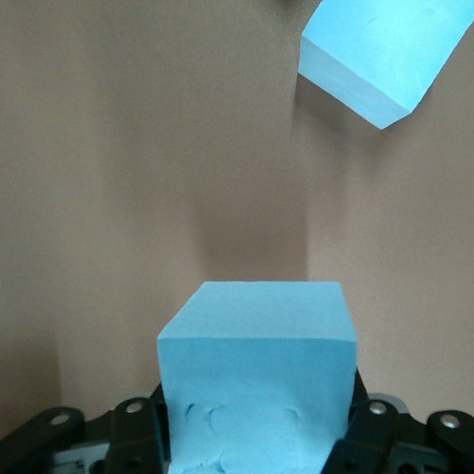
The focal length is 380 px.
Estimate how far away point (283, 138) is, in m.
0.231
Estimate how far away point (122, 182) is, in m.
0.234
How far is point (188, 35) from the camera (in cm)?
22.2
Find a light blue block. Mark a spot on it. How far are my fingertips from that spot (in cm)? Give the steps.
Where the fingertips would meet: at (266, 386), depth ~ 16.4 cm
Light blue block: at (258, 355), depth ~ 11.4 cm
Forward = object depth - fingertip depth = 11.4 - 16.4 = -5.0 cm
Right of the fingertips ~ 0.1 cm
Down from the fingertips ~ -2.8 cm
Straight-line distance = sqrt(forward**2 + right**2 + down**2) = sqrt((-5.0)**2 + 0.1**2 + (-2.8)**2) = 5.7 cm
